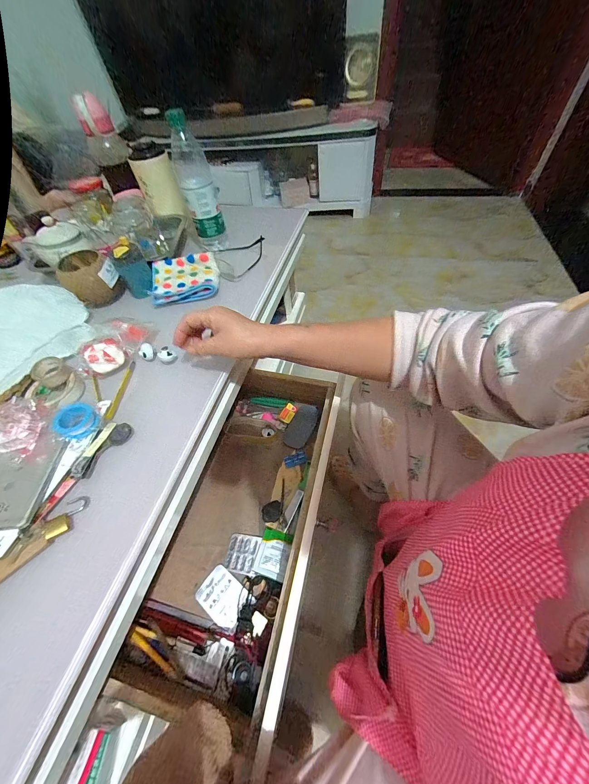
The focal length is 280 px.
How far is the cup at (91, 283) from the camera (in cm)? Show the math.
Endpoints: (66, 256), (118, 299)
True span: about 12.6 cm
Span in pixels = sqrt((118 - 66)^2 + (299 - 256)^2) = 67 px
Distance from the camera = focal length * true span / span in pixels = 280 * 12.6 / 67 = 52.7 cm
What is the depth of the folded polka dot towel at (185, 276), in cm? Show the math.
Endpoints: (151, 278), (219, 278)
True span: about 13.1 cm
Span in pixels = 219 - 151 = 68 px
Distance from the camera = focal length * true span / span in pixels = 280 * 13.1 / 68 = 53.9 cm
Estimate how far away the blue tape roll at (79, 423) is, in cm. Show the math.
Endpoints: (52, 421), (100, 421)
True span: about 6.0 cm
Span in pixels = 100 - 52 = 48 px
Distance from the camera = focal length * true span / span in pixels = 280 * 6.0 / 48 = 35.0 cm
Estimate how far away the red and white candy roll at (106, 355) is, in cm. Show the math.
Endpoints: (87, 368), (122, 348)
True span: about 5.9 cm
Span in pixels = sqrt((122 - 87)^2 + (368 - 348)^2) = 40 px
Distance from the camera = focal length * true span / span in pixels = 280 * 5.9 / 40 = 41.3 cm
